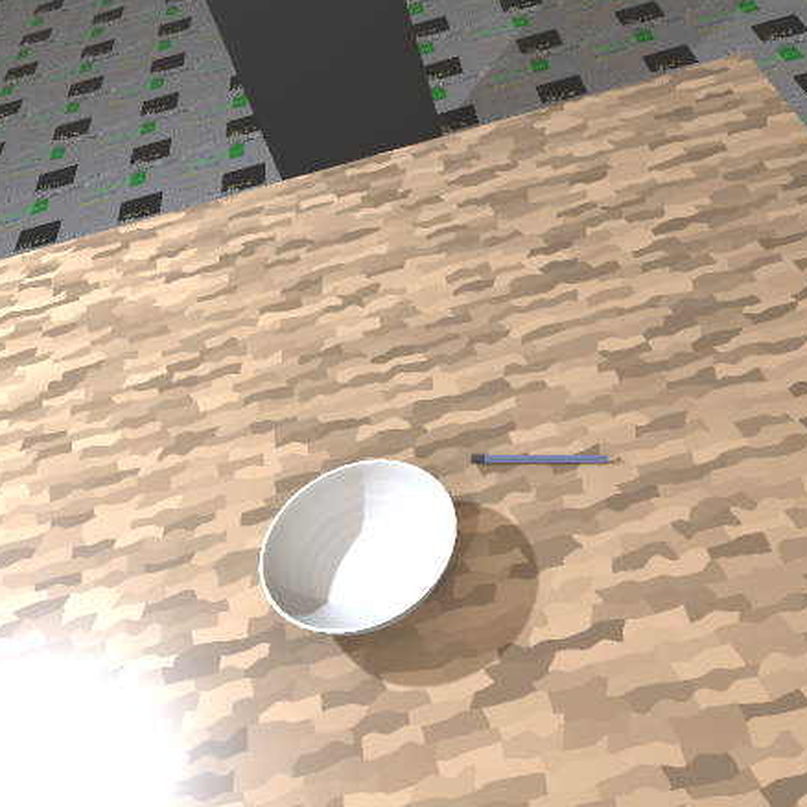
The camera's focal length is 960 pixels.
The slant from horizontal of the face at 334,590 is 7 deg.
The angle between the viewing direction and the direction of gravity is 46 deg.
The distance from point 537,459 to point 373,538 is 6.4 inches.
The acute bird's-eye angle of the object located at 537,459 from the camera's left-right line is 13 deg.
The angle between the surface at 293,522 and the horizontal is 63 deg.
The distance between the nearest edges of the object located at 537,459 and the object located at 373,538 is 2.7 inches.
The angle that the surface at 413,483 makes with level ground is 63 deg.
